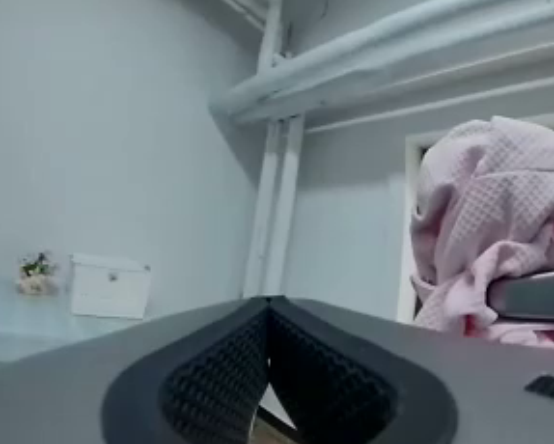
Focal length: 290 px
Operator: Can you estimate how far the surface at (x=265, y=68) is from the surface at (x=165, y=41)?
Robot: about 0.72 m
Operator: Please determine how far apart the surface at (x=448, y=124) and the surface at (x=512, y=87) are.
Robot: about 0.35 m
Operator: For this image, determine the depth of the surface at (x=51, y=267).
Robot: about 1.11 m
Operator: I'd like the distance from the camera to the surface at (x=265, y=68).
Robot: about 1.49 m
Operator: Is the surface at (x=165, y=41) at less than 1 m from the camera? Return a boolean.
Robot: false
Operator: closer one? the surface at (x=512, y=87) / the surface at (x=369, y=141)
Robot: the surface at (x=512, y=87)
